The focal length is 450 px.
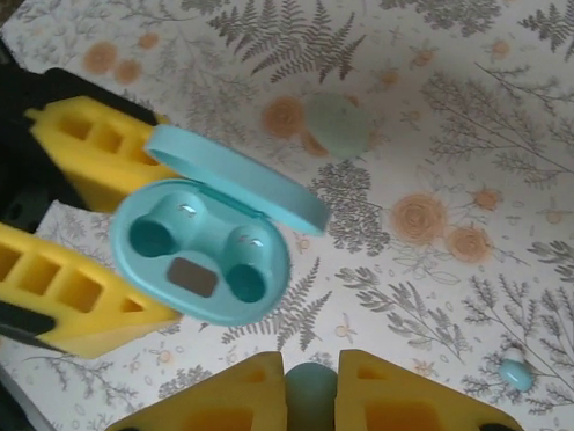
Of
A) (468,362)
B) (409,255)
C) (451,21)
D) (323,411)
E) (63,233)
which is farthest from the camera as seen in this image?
(63,233)

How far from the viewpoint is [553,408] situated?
296mm

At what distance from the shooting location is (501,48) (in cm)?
36.9

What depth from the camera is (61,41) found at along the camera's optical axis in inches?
19.25

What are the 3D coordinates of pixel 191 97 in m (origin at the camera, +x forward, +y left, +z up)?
(0.429, 0.090, 0.112)

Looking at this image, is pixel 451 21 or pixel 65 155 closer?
pixel 65 155

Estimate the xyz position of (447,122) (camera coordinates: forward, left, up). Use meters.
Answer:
(0.364, -0.132, 0.077)

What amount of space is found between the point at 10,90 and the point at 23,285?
0.209 ft

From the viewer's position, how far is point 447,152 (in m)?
0.36

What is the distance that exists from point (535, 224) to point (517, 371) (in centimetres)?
10.7

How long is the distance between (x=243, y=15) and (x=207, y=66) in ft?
0.21

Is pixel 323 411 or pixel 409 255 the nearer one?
pixel 323 411

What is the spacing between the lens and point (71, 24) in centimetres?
49.2

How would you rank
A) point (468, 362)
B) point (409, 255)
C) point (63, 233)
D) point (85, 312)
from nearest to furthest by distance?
point (85, 312) < point (468, 362) < point (409, 255) < point (63, 233)

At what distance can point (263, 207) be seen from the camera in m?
0.14

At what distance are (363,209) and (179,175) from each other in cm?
22.9

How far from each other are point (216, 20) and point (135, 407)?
1.180 feet

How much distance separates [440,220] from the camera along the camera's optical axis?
13.60 inches

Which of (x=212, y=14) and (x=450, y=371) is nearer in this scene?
(x=450, y=371)

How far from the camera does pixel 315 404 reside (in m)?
0.08

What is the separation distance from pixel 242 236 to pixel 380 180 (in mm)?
233

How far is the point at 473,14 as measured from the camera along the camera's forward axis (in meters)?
0.38

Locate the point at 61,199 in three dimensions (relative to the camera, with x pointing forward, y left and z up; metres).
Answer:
(0.195, 0.096, 0.007)
